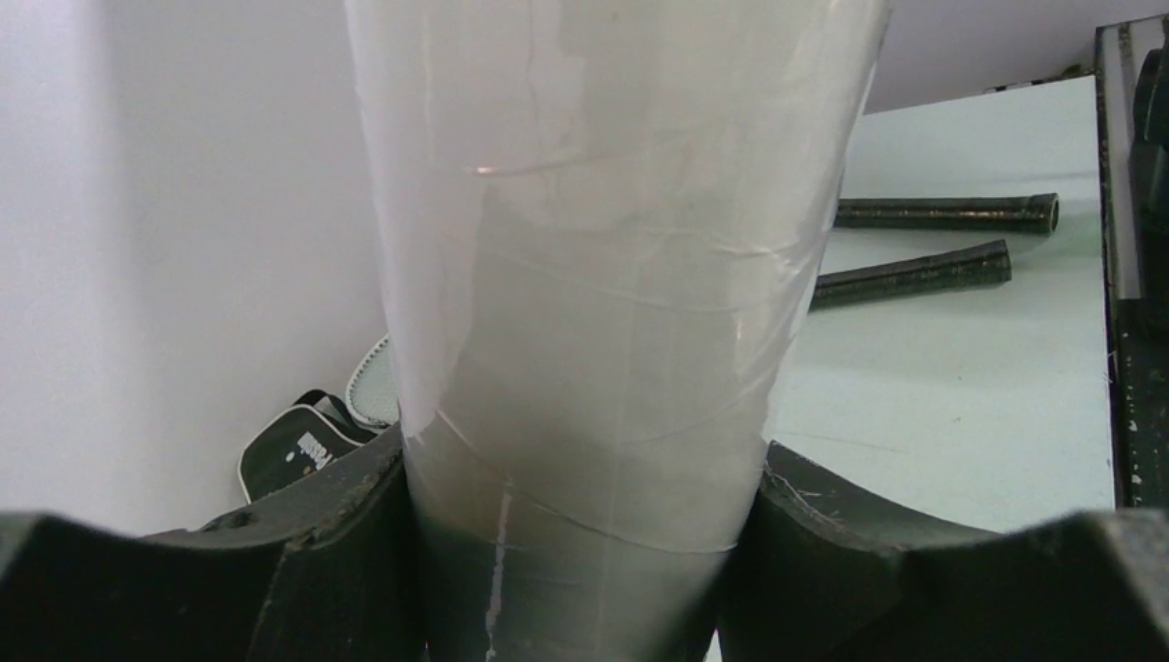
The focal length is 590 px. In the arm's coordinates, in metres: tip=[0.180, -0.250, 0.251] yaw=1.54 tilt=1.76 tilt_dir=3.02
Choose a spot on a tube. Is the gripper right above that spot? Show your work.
Tube: at (607, 137)
Where the gripper would land: below the image
Error right in the image ~ 0.041 m
Error up in the image ~ -0.055 m (measured parallel to the ground, though from here the point appears above the landing spot)
Image right, in the arm's axes = (cos(yaw), sin(yaw)) = (cos(1.54), sin(1.54)) = (0.031, 1.000)
Image up, in the arm's axes = (-sin(yaw), cos(yaw)) = (-1.000, 0.031)
Move = error right * image right + error up * image up = 0.041 * (0.031, 1.000) + (-0.055) * (-1.000, 0.031) = (0.056, 0.039) m
New position = tip + move = (0.180, -0.250) + (0.056, 0.039) = (0.236, -0.211) m
Length of the move = sqrt(0.056**2 + 0.039**2) = 0.068 m
Lined up (within 0.02 m)? 0.068 >= 0.02, so no
